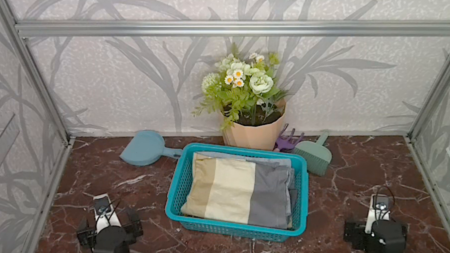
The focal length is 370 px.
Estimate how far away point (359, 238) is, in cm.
87.2
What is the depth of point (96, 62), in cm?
106.0
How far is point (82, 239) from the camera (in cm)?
82.8
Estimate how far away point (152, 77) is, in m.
1.108
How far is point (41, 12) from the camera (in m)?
0.947
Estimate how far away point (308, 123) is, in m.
1.254
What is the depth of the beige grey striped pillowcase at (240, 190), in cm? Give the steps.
Edge pixels: (188, 186), (292, 195)
True size ≈ 27.8 cm
Apparent size = sqrt((292 - 188)^2 + (195 - 186)^2) = 104 px
Distance = focal length * true size / apparent size = 370 * 27.8 / 104 = 98.9 cm
